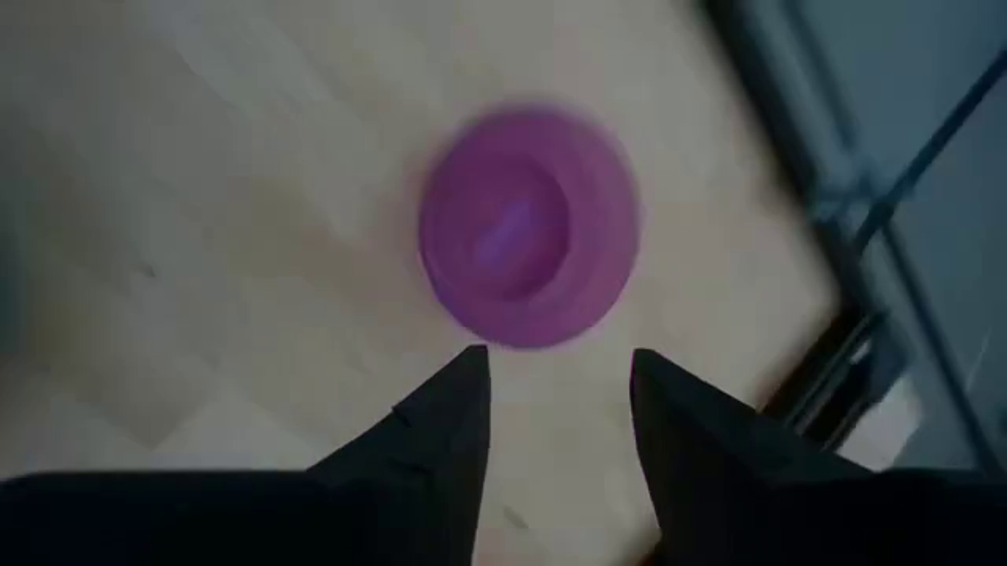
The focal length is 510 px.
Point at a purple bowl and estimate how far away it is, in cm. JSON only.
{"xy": [529, 214], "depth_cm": 29.5}
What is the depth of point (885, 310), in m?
0.418
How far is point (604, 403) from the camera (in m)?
0.339
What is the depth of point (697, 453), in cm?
7.3
